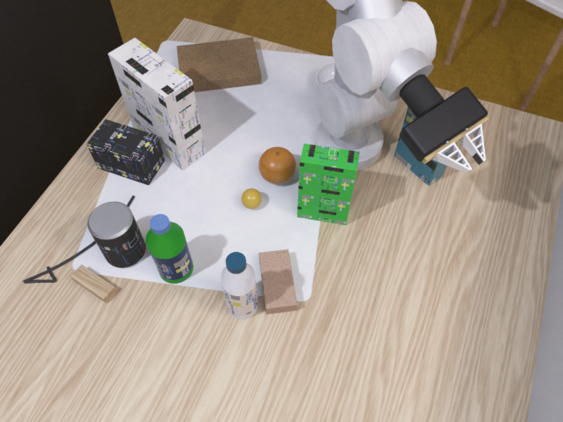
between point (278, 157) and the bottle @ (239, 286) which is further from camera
point (278, 157)
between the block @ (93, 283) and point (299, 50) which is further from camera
point (299, 50)
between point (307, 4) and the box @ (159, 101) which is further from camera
point (307, 4)
